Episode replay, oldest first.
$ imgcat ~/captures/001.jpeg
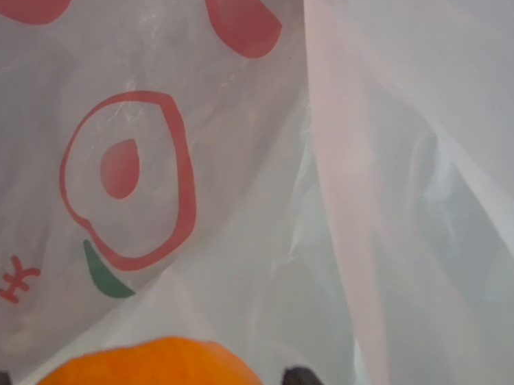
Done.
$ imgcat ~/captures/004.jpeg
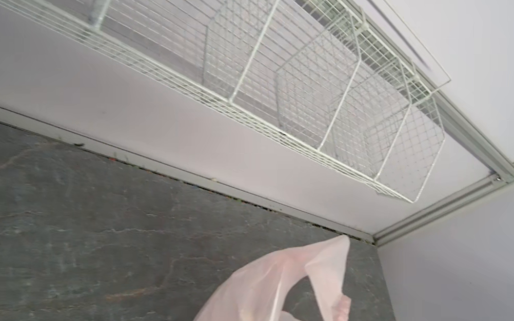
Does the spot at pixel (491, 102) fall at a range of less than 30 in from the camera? yes
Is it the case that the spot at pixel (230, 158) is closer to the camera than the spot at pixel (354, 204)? yes
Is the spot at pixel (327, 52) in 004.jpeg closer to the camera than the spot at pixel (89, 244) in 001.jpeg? no
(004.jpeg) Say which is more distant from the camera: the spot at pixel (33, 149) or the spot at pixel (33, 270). the spot at pixel (33, 149)
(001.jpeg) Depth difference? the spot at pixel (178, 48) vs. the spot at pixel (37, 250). 1.5 in
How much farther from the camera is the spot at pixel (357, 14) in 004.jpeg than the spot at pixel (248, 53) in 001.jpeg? 7.8 in
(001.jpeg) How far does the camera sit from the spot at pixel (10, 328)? 5.5 in
